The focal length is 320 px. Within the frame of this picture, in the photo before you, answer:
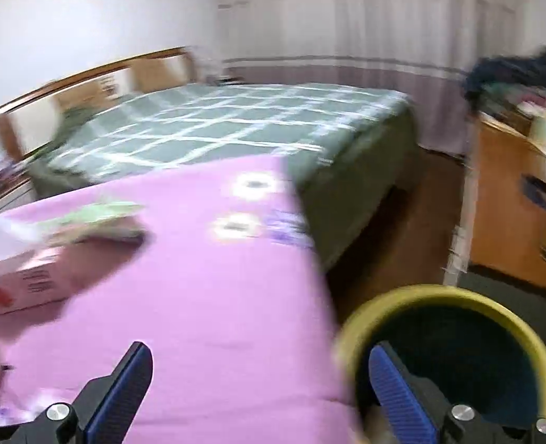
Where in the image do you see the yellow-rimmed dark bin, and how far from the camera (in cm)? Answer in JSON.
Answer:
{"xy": [447, 308], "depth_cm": 30.8}

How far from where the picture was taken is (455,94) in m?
2.261

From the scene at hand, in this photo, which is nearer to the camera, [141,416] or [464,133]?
[141,416]

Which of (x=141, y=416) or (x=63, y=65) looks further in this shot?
(x=63, y=65)

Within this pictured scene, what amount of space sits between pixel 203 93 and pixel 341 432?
275.7cm

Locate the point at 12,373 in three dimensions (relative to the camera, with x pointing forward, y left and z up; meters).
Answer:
(0.196, 0.237, -0.129)

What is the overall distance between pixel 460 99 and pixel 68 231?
2.862m

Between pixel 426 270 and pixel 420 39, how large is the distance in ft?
6.746

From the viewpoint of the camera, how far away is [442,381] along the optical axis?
32.0cm

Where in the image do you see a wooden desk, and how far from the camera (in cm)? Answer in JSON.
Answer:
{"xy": [510, 213], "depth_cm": 66.5}

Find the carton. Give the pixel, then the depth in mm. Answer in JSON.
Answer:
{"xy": [27, 284], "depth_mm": 257}

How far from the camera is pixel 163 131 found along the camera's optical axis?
1567mm

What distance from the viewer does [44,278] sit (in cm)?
26.2

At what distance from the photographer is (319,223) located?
1003 mm

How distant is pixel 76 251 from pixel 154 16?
10.102 ft

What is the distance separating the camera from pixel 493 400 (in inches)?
10.47

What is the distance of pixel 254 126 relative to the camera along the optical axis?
1381mm

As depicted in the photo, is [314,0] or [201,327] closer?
[201,327]

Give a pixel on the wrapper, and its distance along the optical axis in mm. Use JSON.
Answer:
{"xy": [95, 221], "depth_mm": 319}

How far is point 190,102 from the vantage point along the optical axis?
88.29 inches

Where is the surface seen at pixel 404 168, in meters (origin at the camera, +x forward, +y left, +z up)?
(1.976, -0.859, 0.369)
